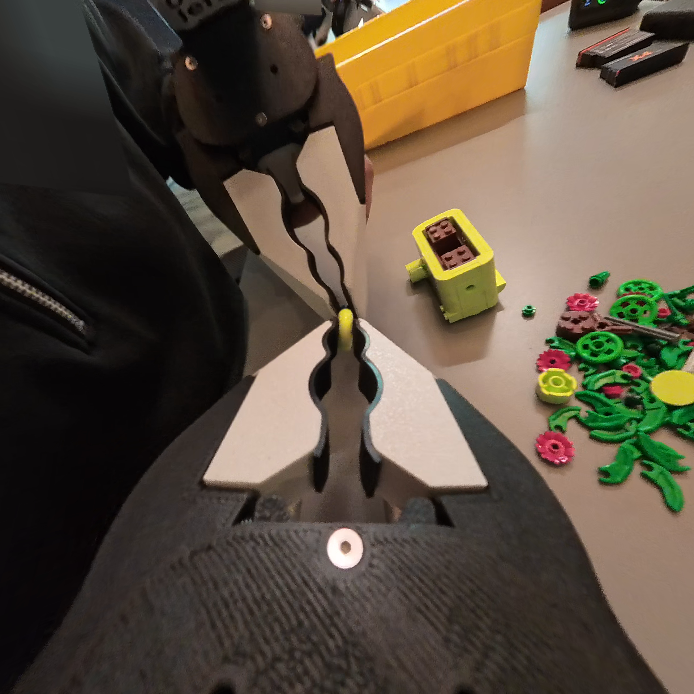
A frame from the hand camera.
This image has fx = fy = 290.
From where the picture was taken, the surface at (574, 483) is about 13.2 cm away.
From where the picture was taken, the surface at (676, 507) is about 11.4 cm away.
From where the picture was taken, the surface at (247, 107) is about 14.3 cm away.
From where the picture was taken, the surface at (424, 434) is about 7.5 cm away.
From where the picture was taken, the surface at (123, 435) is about 15.2 cm away.
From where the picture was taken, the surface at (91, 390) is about 13.8 cm away.
